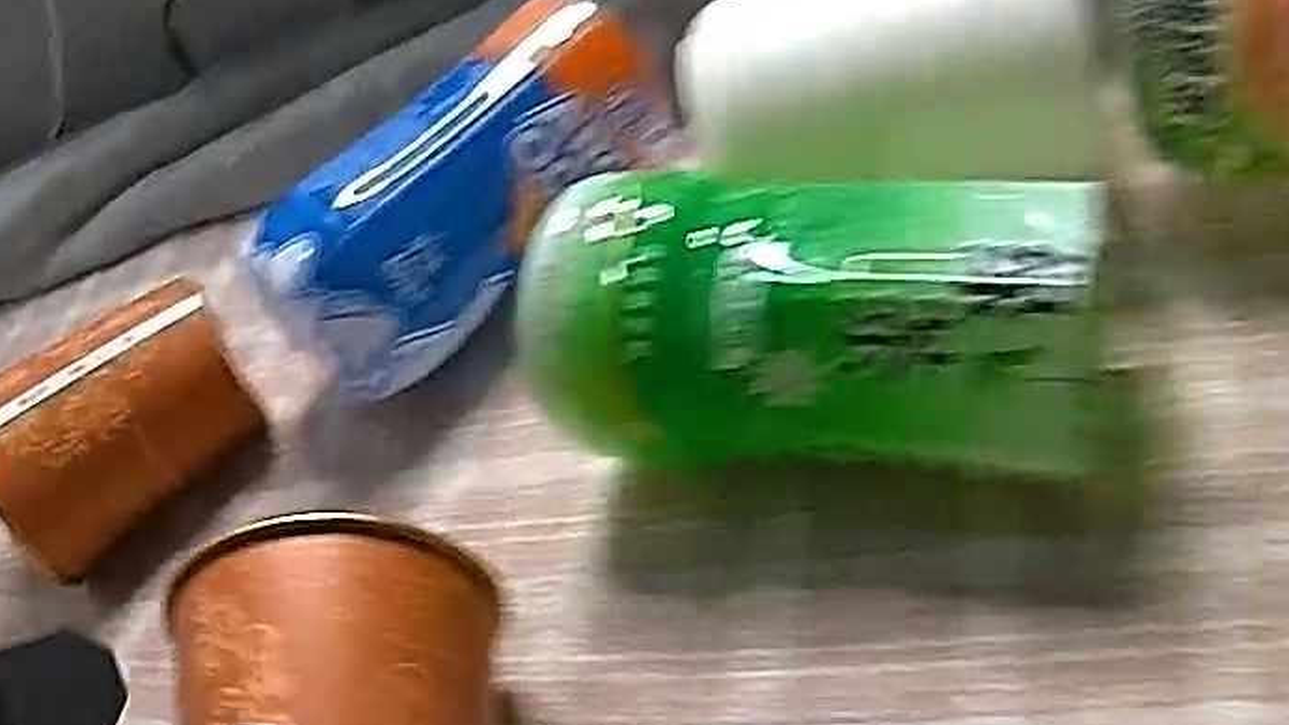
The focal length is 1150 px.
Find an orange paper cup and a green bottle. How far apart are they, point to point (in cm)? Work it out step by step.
Orange paper cup: at (82, 433), depth ~ 29.9 cm
Green bottle: at (693, 315), depth ~ 22.0 cm
Gap across the image ~ 17.0 cm
Depth gap = 29.9 - 22.0 = 7.9 cm
Distance = sqrt(gap across the image**2 + depth gap**2) = sqrt(17.0**2 + 7.9**2) = 18.7 cm
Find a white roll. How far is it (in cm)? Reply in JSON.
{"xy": [952, 54], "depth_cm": 23.5}
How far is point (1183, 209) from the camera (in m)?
0.26
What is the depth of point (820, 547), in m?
0.24
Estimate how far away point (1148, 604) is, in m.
0.20
